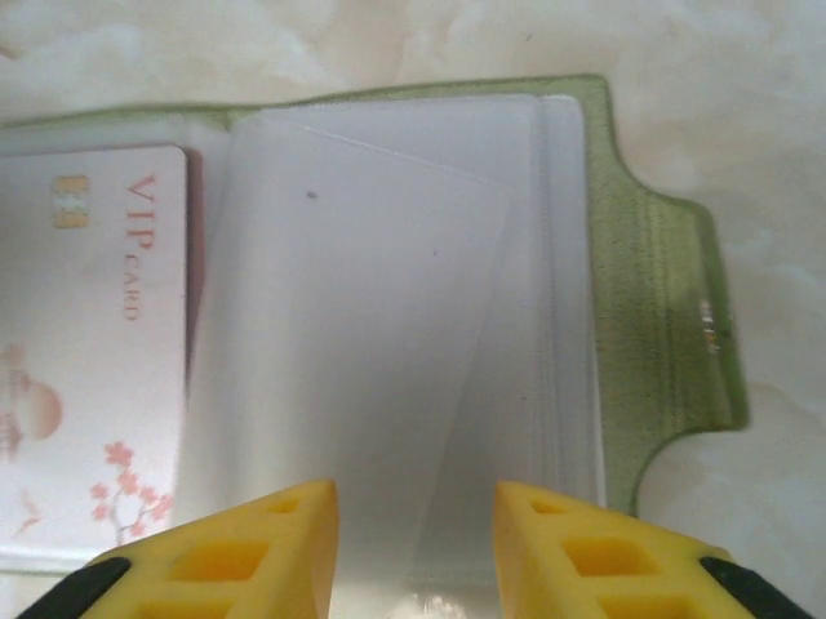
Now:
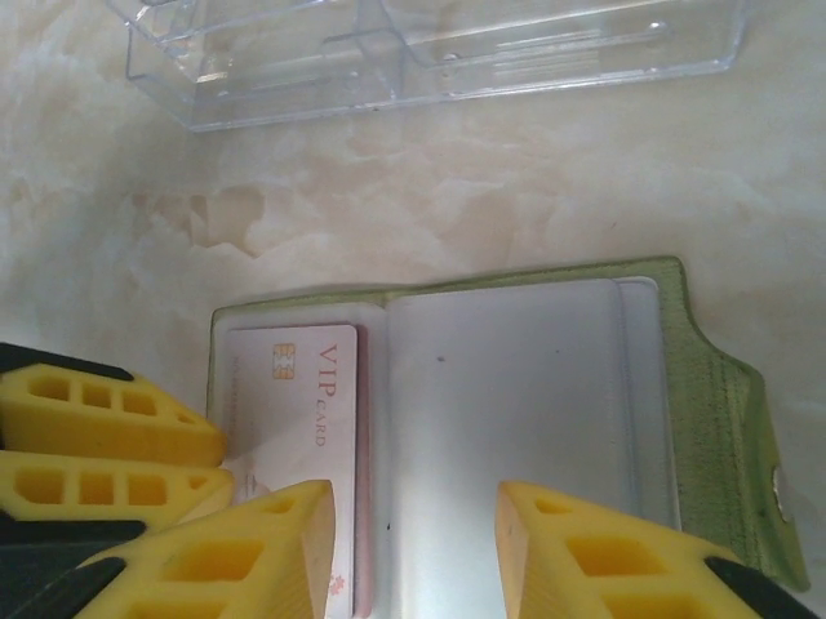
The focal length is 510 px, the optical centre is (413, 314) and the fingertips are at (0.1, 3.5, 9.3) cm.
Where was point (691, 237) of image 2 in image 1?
[616, 55]
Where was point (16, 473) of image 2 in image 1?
out of view
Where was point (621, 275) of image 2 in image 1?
[541, 93]
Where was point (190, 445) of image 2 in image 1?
out of view
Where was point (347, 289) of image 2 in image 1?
[170, 106]
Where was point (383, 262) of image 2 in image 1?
[223, 72]
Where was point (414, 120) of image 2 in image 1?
out of view
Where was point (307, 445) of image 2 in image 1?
[110, 320]
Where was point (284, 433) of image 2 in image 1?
[72, 306]
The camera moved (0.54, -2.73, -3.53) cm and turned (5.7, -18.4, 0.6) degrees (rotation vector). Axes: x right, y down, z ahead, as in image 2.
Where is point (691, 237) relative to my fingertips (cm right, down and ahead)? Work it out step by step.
In image 1: (616, 55)
Lens distortion: small
Without the rotation = (616, 55) rotated by (-5.7, 18.4, -0.6) degrees = (821, 68)
Disparity in y = 68 - 237 = -169 px
Pixels from centre = 68 - 314 = -246 px
Depth = (focal length · move down - pixels from centre · move ahead) / disparity = (510 · (-2.73) - (-246) · (-3.53)) / (-169) = (-1392.3 - 868.38) / (-169) = -2260.68 / (-169) = 13.4 cm
Right of the camera = (x - centre x) · depth / focal length = (691 - 413) · 13.4 / 510 = 7.3 cm
Down from the camera = (y - centre y) · depth / focal length = (237 - 314) · 13.4 / 510 = -2.0 cm
From the fingertips = (right, down, depth) - fingertips = (7.3, -2.0, 13.4) - (0.1, 3.5, 9.3) = (7.2, -5.5, 4.1) cm
Between the fingers? no
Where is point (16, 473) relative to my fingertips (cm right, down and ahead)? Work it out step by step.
In image 1: out of view, so can't triangulate
Depth ≈ 11.3 cm
Right of the camera = (x - centre x) · depth / focal length = (16 - 413) · 11.3 / 510 = -8.8 cm
Down from the camera = (y - centre y) · depth / focal length = (473 - 314) · 11.3 / 510 = 3.5 cm
From the fingertips = (right, down, depth) - fingertips = (-8.8, 3.5, 11.3) - (0.1, 3.5, 9.3) = (-8.9, 0.0, 2.0) cm
Between the fingers? no
